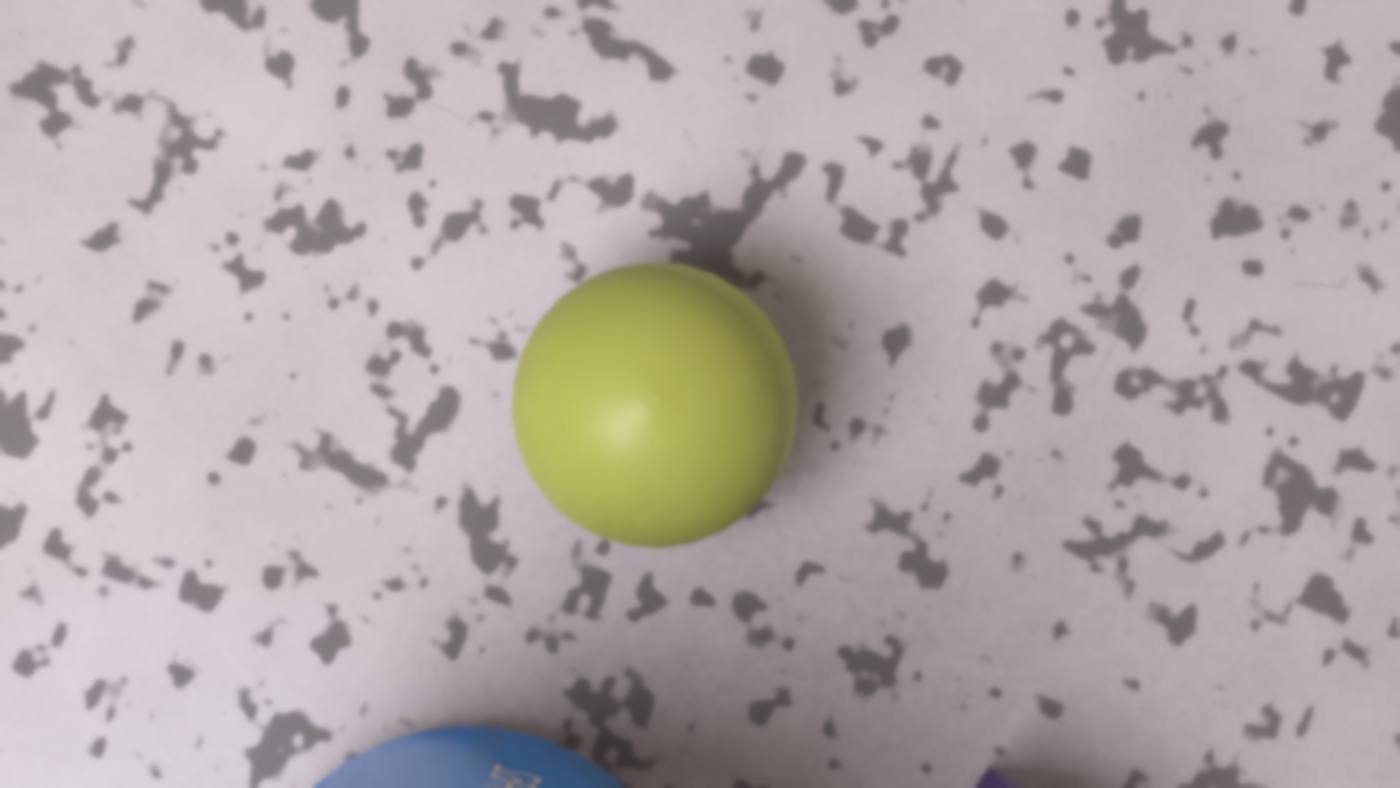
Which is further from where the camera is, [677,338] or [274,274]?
[274,274]

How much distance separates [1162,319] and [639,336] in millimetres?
90

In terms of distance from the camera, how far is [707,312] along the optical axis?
0.285m

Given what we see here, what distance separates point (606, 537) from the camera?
0.295m

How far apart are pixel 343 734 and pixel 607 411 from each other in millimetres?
78

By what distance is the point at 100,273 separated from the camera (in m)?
0.321

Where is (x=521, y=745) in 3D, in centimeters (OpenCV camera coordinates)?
(-2.6, 5.2, 30.2)

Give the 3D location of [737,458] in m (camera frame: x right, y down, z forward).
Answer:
(0.005, 0.009, 0.284)

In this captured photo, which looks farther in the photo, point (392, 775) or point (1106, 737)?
point (1106, 737)

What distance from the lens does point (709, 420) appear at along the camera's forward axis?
280 millimetres

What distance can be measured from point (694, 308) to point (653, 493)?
2.6 centimetres

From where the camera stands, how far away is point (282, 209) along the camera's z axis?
32.1 centimetres

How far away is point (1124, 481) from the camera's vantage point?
12.61 inches

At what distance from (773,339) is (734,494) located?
2.3 cm

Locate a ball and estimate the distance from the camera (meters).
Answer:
[654,405], 0.278 meters

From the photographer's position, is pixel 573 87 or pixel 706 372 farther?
pixel 573 87

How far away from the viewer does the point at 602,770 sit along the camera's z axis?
1.026ft

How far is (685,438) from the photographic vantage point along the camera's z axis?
28.0cm
